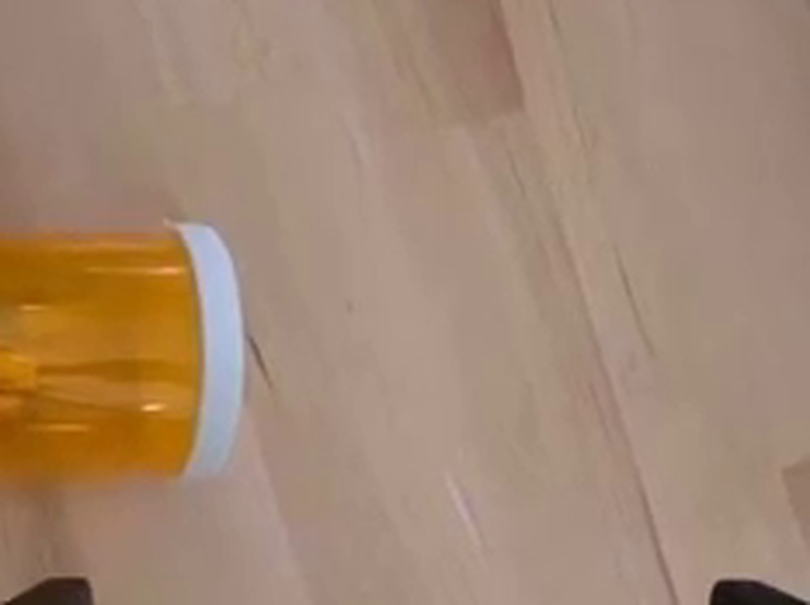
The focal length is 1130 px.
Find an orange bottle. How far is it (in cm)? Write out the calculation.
Location: (12, 349)
Opposite edges: (16, 235), (23, 482)
Span in the image = √((23 − 16)² + (482 − 235)²) = 247 px
Real span ≈ 4.1 cm
Depth = focal length × real span / span in the image = 1130 × 4.1 / 247 = 18.8 cm
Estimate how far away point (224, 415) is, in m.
0.182
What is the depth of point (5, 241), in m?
0.186
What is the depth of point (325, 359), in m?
0.235
